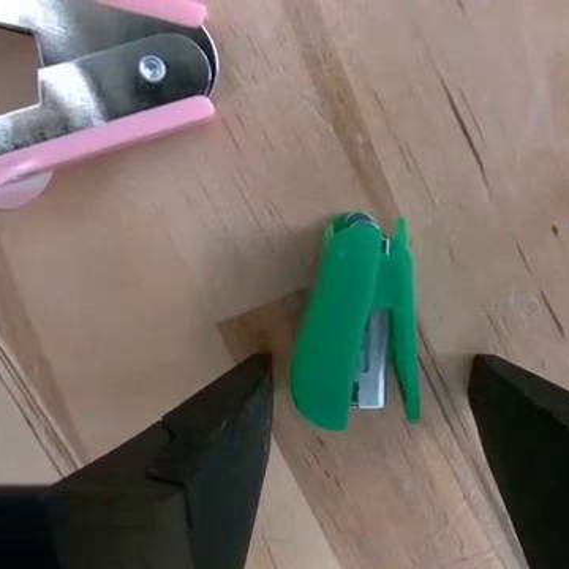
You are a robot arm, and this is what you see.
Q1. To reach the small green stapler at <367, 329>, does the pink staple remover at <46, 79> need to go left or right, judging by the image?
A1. Right.

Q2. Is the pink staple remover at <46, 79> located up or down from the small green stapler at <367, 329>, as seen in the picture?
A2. Up.

